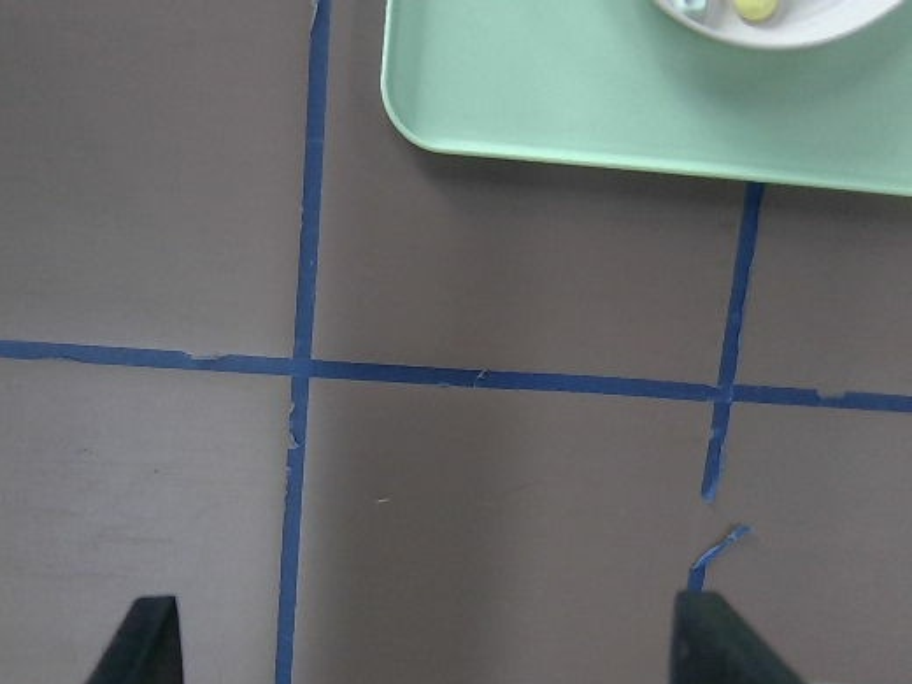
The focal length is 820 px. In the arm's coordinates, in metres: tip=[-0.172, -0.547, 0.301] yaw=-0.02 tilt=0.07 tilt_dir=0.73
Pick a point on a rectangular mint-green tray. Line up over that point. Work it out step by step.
Rectangular mint-green tray: pixel (602, 83)
Going straight down, the gripper lands at: (369, 404)
Gap right in the image ≈ 0.125 m
Gap up in the image ≈ 0.167 m
Image right, in the arm's axes = (cos(yaw), sin(yaw)) = (cos(-0.02), sin(-0.02)) = (1.000, -0.020)
Image up, in the arm's axes = (-sin(yaw), cos(yaw)) = (0.020, 1.000)
Move = gap right × image right + gap up × image up = 0.125 × (1.000, -0.020) + 0.167 × (0.020, 1.000) = (0.128, 0.165) m
Target = tip + move = (-0.172, -0.547) + (0.128, 0.165) = (-0.044, -0.382) m
Distance to move = √(0.128² + 0.165²) = 0.209 m
Lined up before the move (within 0.02 m)? 0.209 ≥ 0.02, so no
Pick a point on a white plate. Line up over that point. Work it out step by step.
White plate: pixel (774, 35)
Going straight down, the gripper lands at: (369, 404)
Gap right in the image ≈ 0.210 m
Gap up in the image ≈ 0.187 m
Image right, in the arm's axes = (cos(yaw), sin(yaw)) = (cos(-0.02), sin(-0.02)) = (1.000, -0.020)
Image up, in the arm's axes = (-sin(yaw), cos(yaw)) = (0.020, 1.000)
Move = gap right × image right + gap up × image up = 0.210 × (1.000, -0.020) + 0.187 × (0.020, 1.000) = (0.214, 0.183) m
Target = tip + move = (-0.172, -0.547) + (0.214, 0.183) = (0.042, -0.364) m
Distance to move = √(0.214² + 0.183²) = 0.282 m
Lined up before the move (within 0.02 m)? 0.282 ≥ 0.02, so no
